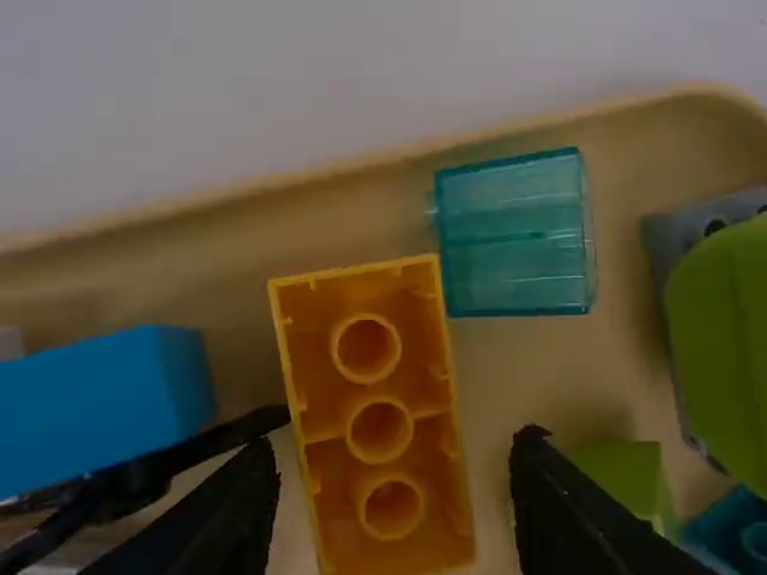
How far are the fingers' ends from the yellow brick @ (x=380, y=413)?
14 mm
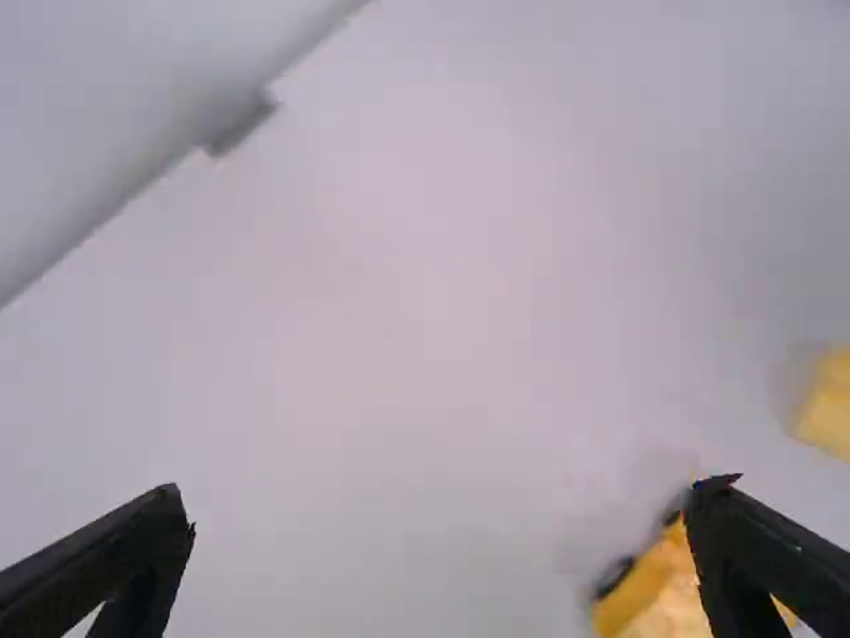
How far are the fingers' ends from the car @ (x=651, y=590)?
176 mm
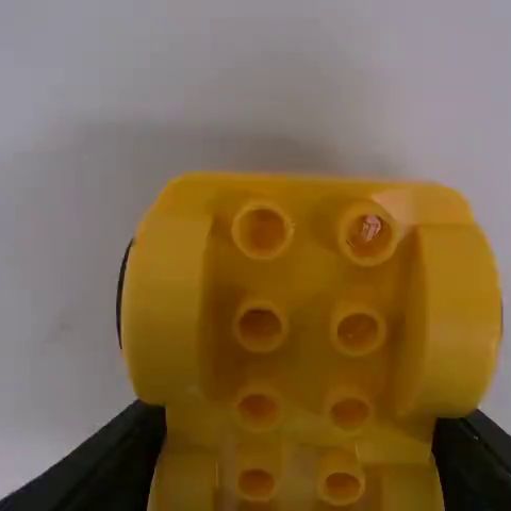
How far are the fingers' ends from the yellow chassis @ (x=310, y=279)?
42 mm
